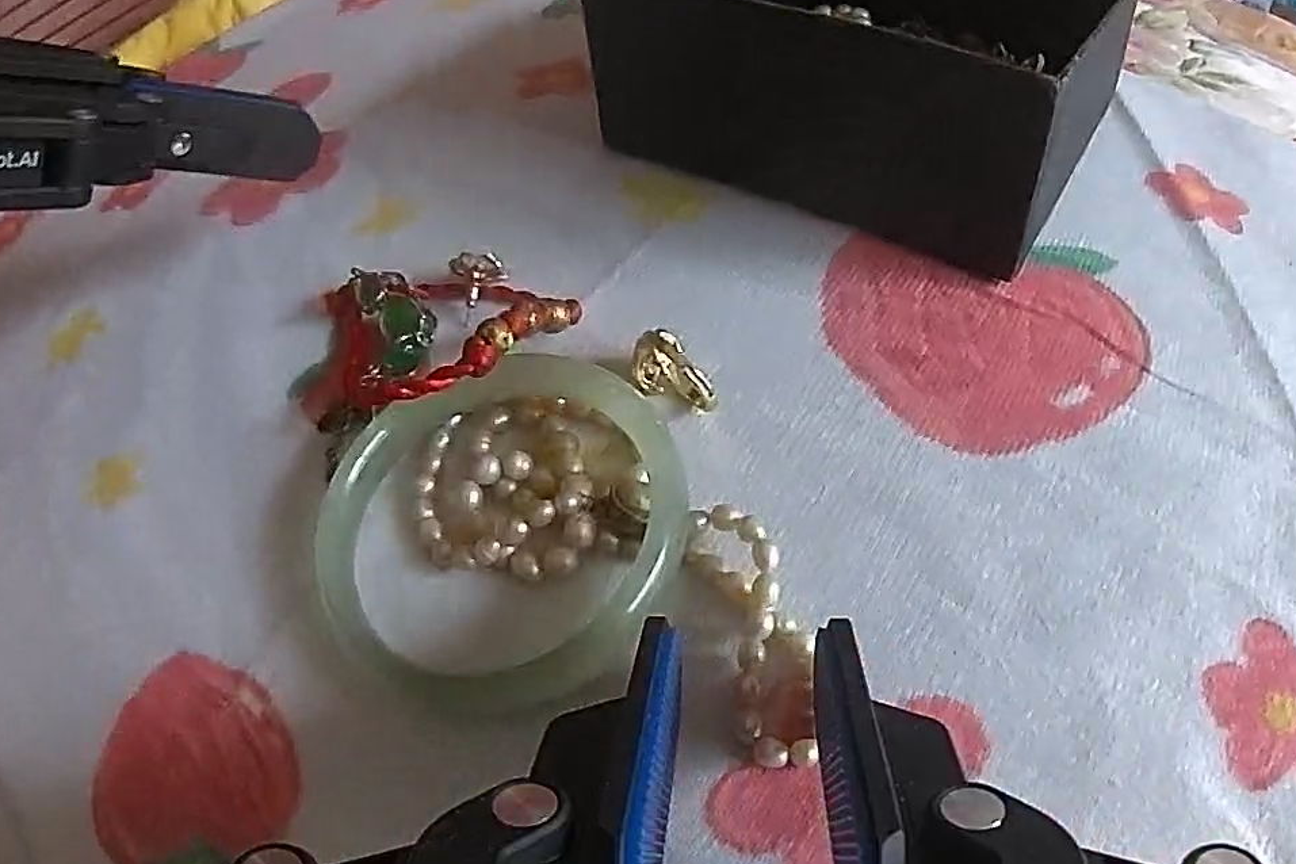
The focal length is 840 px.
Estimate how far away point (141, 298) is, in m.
0.200
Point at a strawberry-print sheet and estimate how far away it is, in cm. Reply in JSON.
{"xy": [1266, 522], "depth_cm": 14.9}
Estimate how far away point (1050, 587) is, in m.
0.142
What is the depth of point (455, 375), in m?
0.150
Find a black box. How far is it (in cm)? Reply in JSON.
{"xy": [943, 149], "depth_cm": 17.4}
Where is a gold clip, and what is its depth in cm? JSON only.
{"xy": [665, 369], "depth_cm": 16.8}
